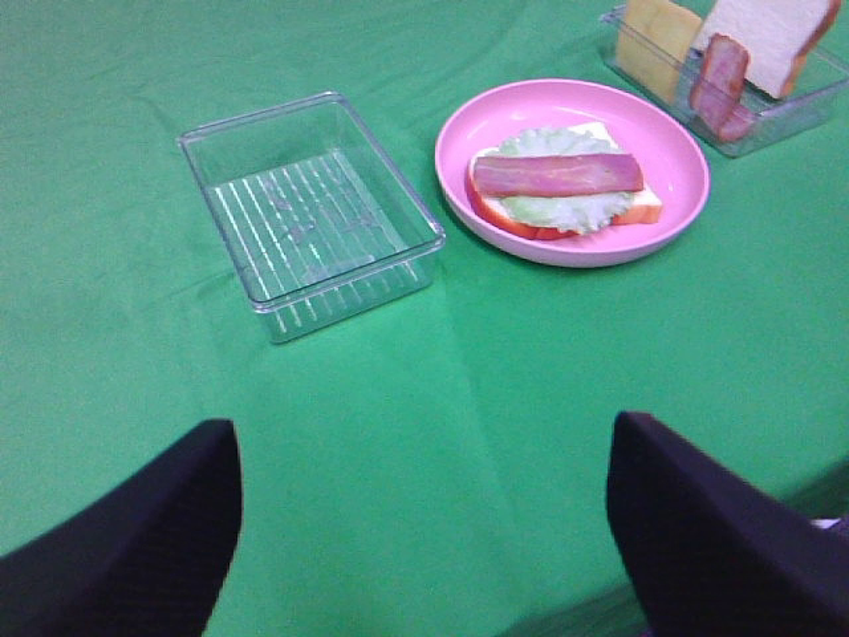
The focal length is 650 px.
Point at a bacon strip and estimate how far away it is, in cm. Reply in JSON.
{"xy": [555, 175], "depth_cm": 49.8}
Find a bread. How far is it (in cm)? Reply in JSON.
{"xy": [779, 32], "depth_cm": 59.7}
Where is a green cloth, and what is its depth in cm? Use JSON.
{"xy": [426, 438], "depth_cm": 39.3}
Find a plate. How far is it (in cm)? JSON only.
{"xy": [670, 158], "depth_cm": 53.9}
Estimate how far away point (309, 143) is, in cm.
55.3
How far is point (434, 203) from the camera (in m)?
0.525
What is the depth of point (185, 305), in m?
0.455
